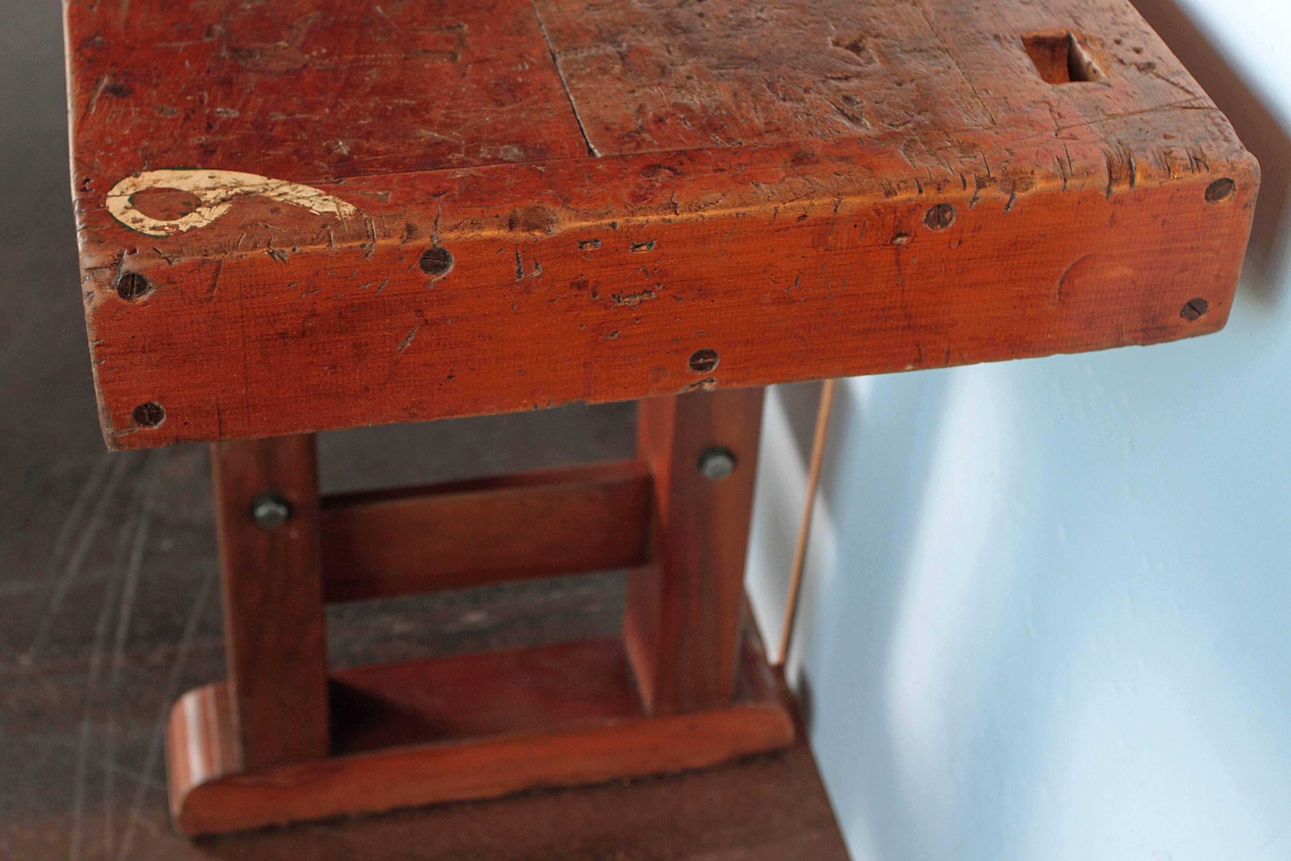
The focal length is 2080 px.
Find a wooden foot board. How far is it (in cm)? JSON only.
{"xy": [466, 735], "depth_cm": 163.2}
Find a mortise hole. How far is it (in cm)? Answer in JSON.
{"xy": [1060, 58], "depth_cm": 111.1}
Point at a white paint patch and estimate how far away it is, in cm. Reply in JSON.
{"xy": [211, 198], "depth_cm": 100.4}
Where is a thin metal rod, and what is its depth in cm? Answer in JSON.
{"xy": [806, 519], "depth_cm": 165.8}
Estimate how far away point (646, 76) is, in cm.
107.6
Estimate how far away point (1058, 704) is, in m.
1.25
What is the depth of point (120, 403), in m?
1.01
